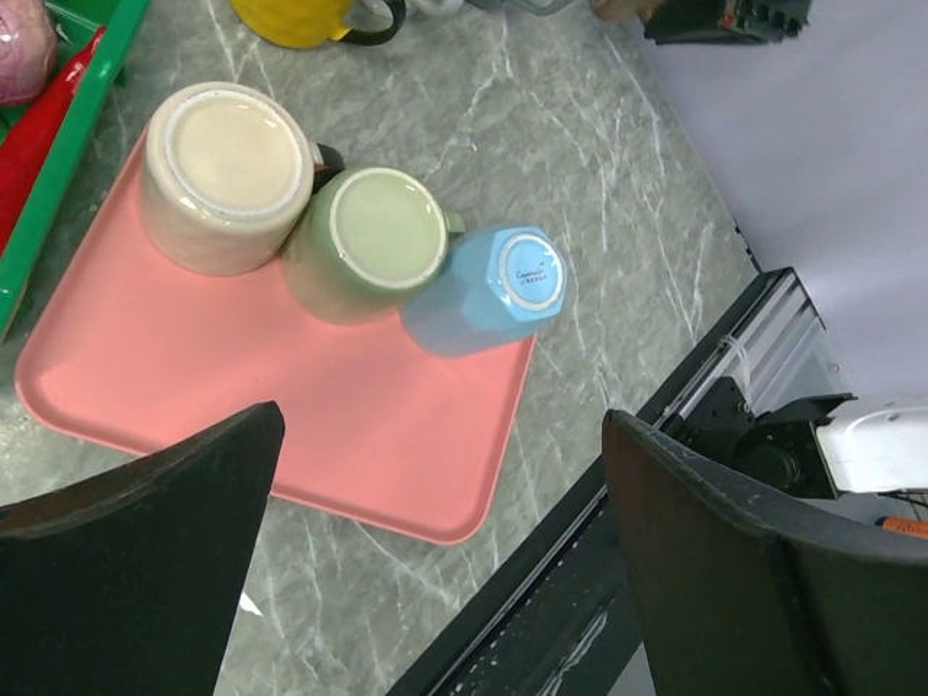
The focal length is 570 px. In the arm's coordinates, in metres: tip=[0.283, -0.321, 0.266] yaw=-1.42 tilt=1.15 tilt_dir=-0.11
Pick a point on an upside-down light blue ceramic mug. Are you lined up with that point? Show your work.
Upside-down light blue ceramic mug: at (496, 295)
Where the gripper would land if lowered straight down: (260, 443)
Gap right in the image: about 0.105 m
Gap up in the image: about 0.086 m
Image right, in the arm's axes = (cos(yaw), sin(yaw)) = (cos(-1.42), sin(-1.42)) = (0.150, -0.989)
Image up, in the arm's axes = (-sin(yaw), cos(yaw)) = (0.989, 0.150)
Move = gap right * image right + gap up * image up = 0.105 * (0.150, -0.989) + 0.086 * (0.989, 0.150) = (0.101, -0.091) m
Goal = tip + move = (0.283, -0.321) + (0.101, -0.091) = (0.384, -0.412) m
Length of the move = sqrt(0.101^2 + (-0.091)^2) = 0.136 m
Lined up (within 0.02 m)? 0.136 >= 0.02, so no
